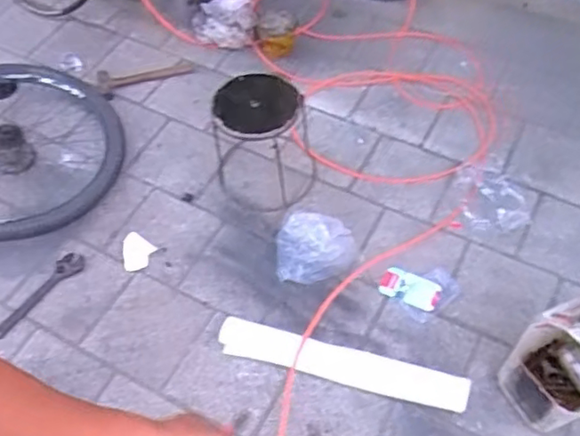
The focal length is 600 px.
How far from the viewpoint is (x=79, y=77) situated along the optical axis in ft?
6.45

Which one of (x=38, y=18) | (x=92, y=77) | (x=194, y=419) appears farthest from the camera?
(x=38, y=18)

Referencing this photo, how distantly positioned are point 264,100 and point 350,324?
60.9 cm

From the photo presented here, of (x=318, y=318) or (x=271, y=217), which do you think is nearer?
(x=318, y=318)

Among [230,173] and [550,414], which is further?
[230,173]

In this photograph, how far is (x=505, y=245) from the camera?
1.58m

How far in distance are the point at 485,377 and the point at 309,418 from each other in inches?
16.94

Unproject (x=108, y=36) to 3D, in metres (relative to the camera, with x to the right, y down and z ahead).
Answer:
(-0.642, -0.642, 2.161)

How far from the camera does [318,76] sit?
6.529 feet

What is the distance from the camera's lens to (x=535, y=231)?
160.0cm

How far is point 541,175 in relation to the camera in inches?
67.56

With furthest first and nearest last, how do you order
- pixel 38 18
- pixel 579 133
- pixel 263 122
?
pixel 38 18, pixel 579 133, pixel 263 122

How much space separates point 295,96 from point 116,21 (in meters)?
0.98

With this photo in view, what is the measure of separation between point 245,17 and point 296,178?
0.70 m

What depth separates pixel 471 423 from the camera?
133.6 centimetres

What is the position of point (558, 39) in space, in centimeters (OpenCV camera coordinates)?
(87.6, -58.3, 195.1)

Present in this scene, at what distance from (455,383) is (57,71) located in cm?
154.5

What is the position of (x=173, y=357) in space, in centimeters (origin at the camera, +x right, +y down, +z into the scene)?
(-28.4, 34.1, 146.9)

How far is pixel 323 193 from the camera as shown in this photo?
5.648ft

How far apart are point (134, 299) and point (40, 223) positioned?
35.2 cm

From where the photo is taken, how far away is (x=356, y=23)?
206.5 cm

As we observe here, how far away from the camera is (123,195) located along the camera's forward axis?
1.75m

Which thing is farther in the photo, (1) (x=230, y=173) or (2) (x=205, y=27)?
(2) (x=205, y=27)
